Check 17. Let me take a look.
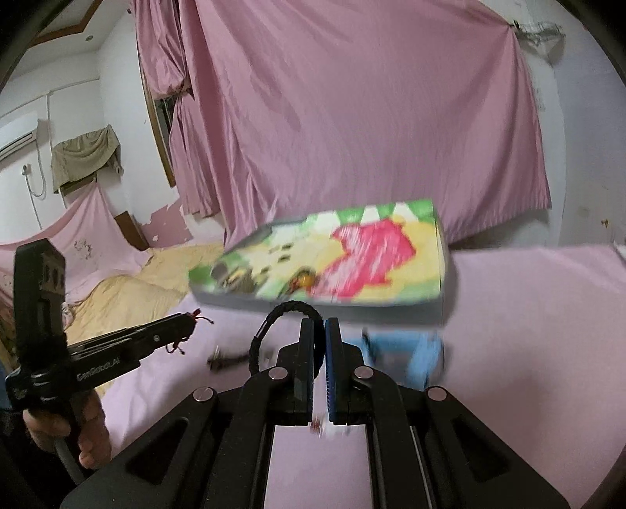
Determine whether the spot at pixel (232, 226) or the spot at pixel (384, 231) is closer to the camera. The spot at pixel (384, 231)
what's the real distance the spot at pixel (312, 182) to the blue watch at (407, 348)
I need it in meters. 0.926 metres
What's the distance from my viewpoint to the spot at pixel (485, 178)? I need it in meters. 0.744 metres
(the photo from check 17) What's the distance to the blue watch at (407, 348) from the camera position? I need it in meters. 0.172 metres
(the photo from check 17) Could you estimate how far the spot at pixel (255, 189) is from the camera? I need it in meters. 1.015 metres
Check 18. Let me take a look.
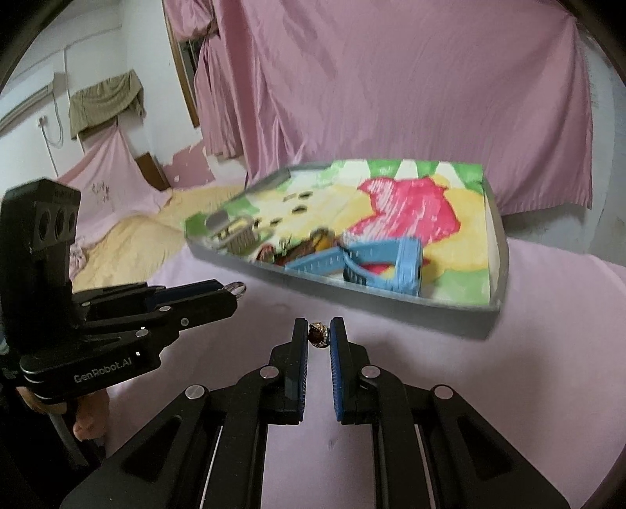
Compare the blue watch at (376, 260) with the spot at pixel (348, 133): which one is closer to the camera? The blue watch at (376, 260)
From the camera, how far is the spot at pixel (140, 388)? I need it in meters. 0.155 metres
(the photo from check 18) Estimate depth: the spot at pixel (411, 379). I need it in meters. 0.131 metres
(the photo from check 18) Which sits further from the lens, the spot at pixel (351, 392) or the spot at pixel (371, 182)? The spot at pixel (371, 182)
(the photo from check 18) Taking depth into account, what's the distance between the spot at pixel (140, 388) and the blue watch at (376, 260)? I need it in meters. 0.246 metres
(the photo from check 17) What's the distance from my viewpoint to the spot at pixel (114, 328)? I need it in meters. 0.898 metres
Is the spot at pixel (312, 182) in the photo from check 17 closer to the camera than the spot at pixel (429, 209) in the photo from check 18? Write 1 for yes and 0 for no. 0
